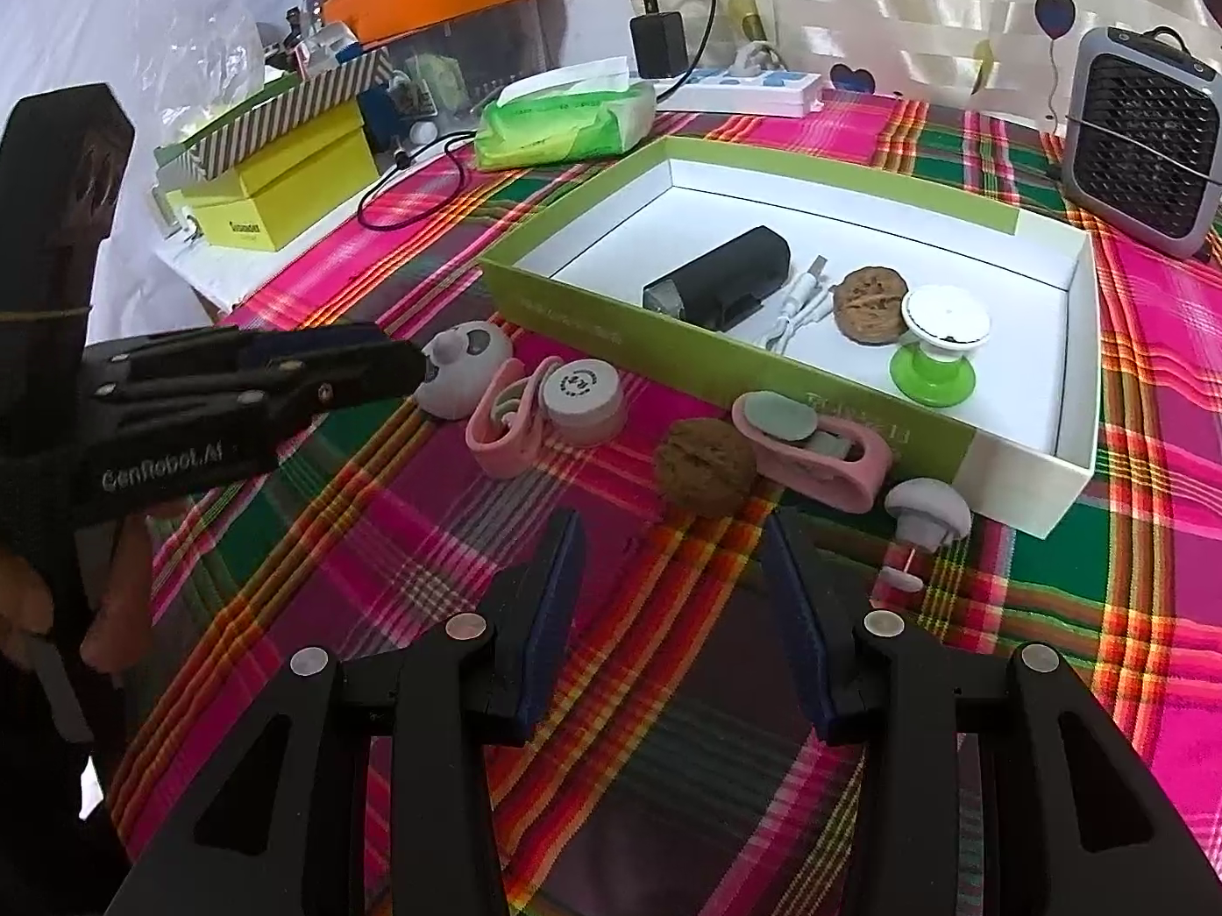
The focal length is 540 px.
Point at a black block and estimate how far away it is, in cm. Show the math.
Pixel: (725, 279)
Edge pixels: (703, 253), (740, 321)
Apparent size = √((740 - 703)² + (321 - 253)²) = 77 px
Real size ≈ 3.1 cm
Depth = focal length · real size / apparent size = 540 · 3.1 / 77 = 21.7 cm
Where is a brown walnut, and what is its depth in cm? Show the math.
Pixel: (705, 467)
Edge pixels: (654, 456), (757, 476)
Apparent size = √((757 - 654)² + (476 - 456)²) = 105 px
Real size ≈ 3.0 cm
Depth = focal length · real size / apparent size = 540 · 3.0 / 105 = 15.4 cm
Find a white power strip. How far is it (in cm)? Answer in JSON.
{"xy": [742, 93], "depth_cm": 41.2}
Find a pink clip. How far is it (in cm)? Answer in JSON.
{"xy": [507, 428], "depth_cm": 18.6}
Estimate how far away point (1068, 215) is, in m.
0.266
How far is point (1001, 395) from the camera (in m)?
0.174
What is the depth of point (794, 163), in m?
0.263
